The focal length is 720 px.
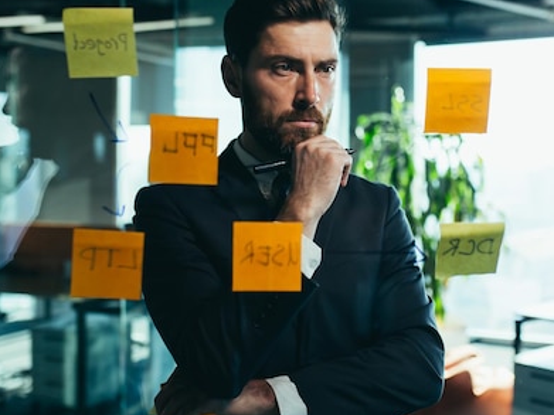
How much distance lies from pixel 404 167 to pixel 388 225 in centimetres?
202

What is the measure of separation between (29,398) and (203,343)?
287 centimetres

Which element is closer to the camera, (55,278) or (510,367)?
(510,367)

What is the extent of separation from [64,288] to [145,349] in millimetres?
619

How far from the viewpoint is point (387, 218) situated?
118cm

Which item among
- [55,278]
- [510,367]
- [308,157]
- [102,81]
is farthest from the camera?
[55,278]

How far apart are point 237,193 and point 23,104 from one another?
3.42 m

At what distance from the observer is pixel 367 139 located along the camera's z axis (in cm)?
324

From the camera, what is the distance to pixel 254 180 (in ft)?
3.92

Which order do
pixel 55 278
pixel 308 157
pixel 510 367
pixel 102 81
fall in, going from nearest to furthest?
pixel 308 157
pixel 510 367
pixel 102 81
pixel 55 278

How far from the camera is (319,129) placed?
1150mm

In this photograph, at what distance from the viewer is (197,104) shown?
2.68 metres

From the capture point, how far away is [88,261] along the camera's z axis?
4.69ft

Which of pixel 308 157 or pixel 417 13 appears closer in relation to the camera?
pixel 308 157

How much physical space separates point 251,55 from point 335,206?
281mm

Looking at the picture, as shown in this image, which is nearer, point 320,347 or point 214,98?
point 320,347

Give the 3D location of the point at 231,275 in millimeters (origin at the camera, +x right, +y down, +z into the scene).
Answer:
(-69, 105, 1118)

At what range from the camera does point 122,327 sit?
309 cm

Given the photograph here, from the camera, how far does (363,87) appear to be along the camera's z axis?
2.92m

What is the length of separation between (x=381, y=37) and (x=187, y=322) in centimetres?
186

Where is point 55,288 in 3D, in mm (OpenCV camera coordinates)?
(-1047, 382, 3505)

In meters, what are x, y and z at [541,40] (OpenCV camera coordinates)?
(0.81, -0.51, 2.12)

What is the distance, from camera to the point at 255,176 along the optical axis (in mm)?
1197
